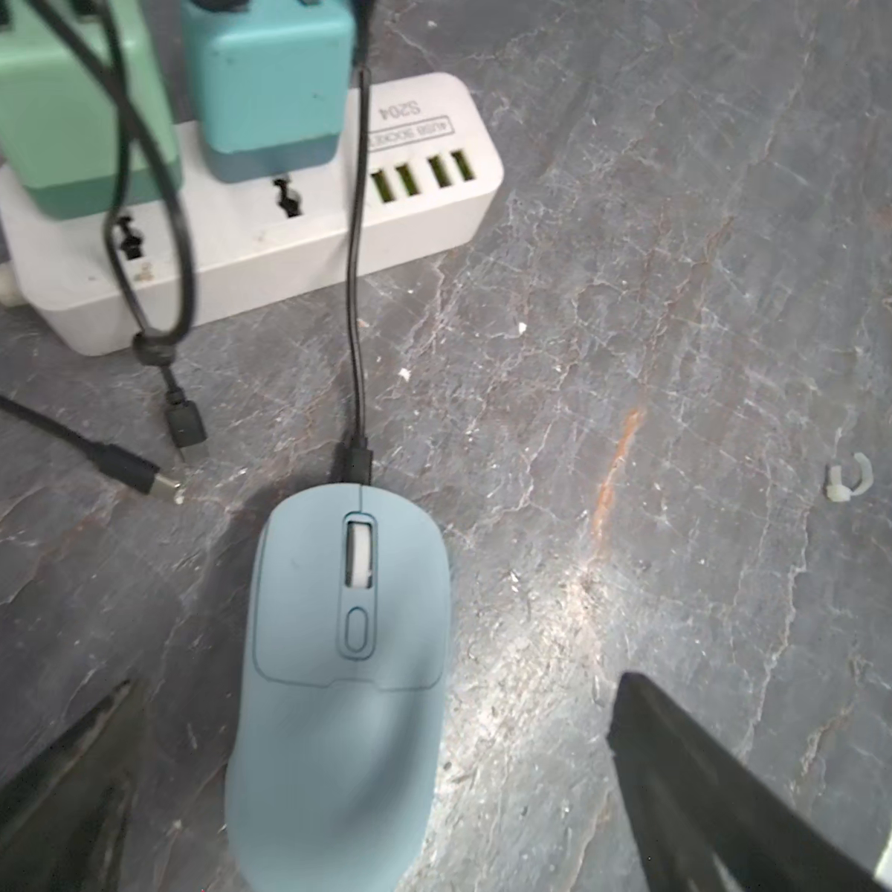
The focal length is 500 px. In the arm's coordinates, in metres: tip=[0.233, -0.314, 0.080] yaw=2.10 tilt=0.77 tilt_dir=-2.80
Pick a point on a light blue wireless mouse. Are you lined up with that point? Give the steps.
Light blue wireless mouse: at (345, 655)
Where the gripper would land if lowered straight down: (352, 680)
Error right in the image ≈ -0.001 m
Error up in the image ≈ 0.005 m
Image right, in the arm's axes = (cos(yaw), sin(yaw)) = (cos(2.10), sin(2.10)) = (-0.505, 0.863)
Image up, in the arm's axes = (-sin(yaw), cos(yaw)) = (-0.863, -0.505)
Move = error right * image right + error up * image up = -0.001 * (-0.505, 0.863) + 0.005 * (-0.863, -0.505) = (-0.004, -0.003) m
Target = tip + move = (0.233, -0.314) + (-0.004, -0.003) = (0.229, -0.317) m
Distance to move = sqrt((-0.004)^2 + (-0.003)^2) = 0.005 m
Lined up (within 0.02 m)? 0.005 < 0.02, so yes
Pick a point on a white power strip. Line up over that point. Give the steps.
White power strip: at (245, 231)
Where the gripper would land if lowered straight down: (352, 680)
Error right in the image ≈ -0.035 m
Error up in the image ≈ 0.120 m
Image right, in the arm's axes = (cos(yaw), sin(yaw)) = (cos(2.10), sin(2.10)) = (-0.505, 0.863)
Image up, in the arm's axes = (-sin(yaw), cos(yaw)) = (-0.863, -0.505)
Move = error right * image right + error up * image up = -0.035 * (-0.505, 0.863) + 0.120 * (-0.863, -0.505) = (-0.086, -0.091) m
Target = tip + move = (0.233, -0.314) + (-0.086, -0.091) = (0.147, -0.405) m
Distance to move = sqrt((-0.086)^2 + (-0.091)^2) = 0.125 m
Lined up before the move (within 0.02 m)? 0.125 >= 0.02, so no
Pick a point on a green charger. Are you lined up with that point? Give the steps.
Green charger: at (44, 100)
Where the gripper would land if lowered straight down: (352, 680)
Error right in the image ≈ -0.075 m
Error up in the image ≈ 0.119 m
Image right, in the arm's axes = (cos(yaw), sin(yaw)) = (cos(2.10), sin(2.10)) = (-0.505, 0.863)
Image up, in the arm's axes = (-sin(yaw), cos(yaw)) = (-0.863, -0.505)
Move = error right * image right + error up * image up = -0.075 * (-0.505, 0.863) + 0.119 * (-0.863, -0.505) = (-0.065, -0.125) m
Target = tip + move = (0.233, -0.314) + (-0.065, -0.125) = (0.168, -0.439) m
Distance to move = sqrt((-0.065)^2 + (-0.125)^2) = 0.141 m
Lined up (within 0.02 m)? 0.141 >= 0.02, so no
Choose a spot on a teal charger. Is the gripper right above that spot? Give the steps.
Teal charger: at (267, 77)
Where the gripper would land if lowered straight down: (352, 680)
Error right in the image ≈ -0.028 m
Error up in the image ≈ 0.137 m
Image right, in the arm's axes = (cos(yaw), sin(yaw)) = (cos(2.10), sin(2.10)) = (-0.505, 0.863)
Image up, in the arm's axes = (-sin(yaw), cos(yaw)) = (-0.863, -0.505)
Move = error right * image right + error up * image up = -0.028 * (-0.505, 0.863) + 0.137 * (-0.863, -0.505) = (-0.104, -0.093) m
Target = tip + move = (0.233, -0.314) + (-0.104, -0.093) = (0.129, -0.407) m
Distance to move = sqrt((-0.104)^2 + (-0.093)^2) = 0.140 m
Lined up (within 0.02 m)? 0.140 >= 0.02, so no
